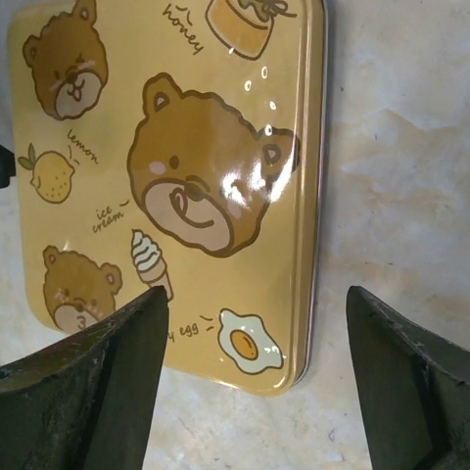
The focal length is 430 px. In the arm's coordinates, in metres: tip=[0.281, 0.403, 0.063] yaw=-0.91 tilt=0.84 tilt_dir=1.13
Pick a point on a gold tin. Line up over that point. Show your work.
Gold tin: at (169, 88)
Where the gripper would land: (292, 278)
Gap right in the picture ≈ -0.058 m
Gap up in the picture ≈ 0.079 m
Picture right, in the arm's axes = (cos(yaw), sin(yaw)) = (cos(-0.91), sin(-0.91)) = (0.614, -0.790)
Picture up, in the arm's axes = (-sin(yaw), cos(yaw)) = (0.790, 0.614)
Move = gap right × picture right + gap up × picture up = -0.058 × (0.614, -0.790) + 0.079 × (0.790, 0.614) = (0.027, 0.094) m
Goal = tip + move = (0.281, 0.403) + (0.027, 0.094) = (0.308, 0.497) m
Distance to move = √(0.027² + 0.094²) = 0.098 m
Lined up to begin with (within 0.02 m)? 0.098 ≥ 0.02, so no
